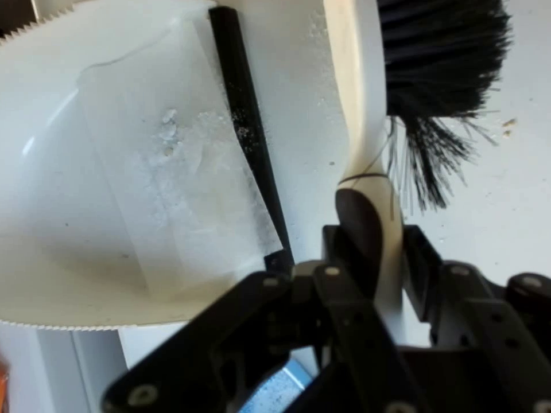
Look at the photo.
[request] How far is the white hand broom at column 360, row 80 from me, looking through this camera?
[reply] Around 14.1 centimeters.
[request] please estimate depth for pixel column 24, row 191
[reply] Looks like 30.2 centimeters.
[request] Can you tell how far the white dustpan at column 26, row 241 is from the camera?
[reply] Somewhere near 29.6 centimeters.
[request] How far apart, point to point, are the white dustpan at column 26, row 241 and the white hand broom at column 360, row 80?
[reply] About 26.1 centimeters apart.
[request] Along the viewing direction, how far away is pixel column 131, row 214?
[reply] Roughly 29.0 centimeters from the viewpoint.
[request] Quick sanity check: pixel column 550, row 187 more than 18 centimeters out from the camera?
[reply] Yes
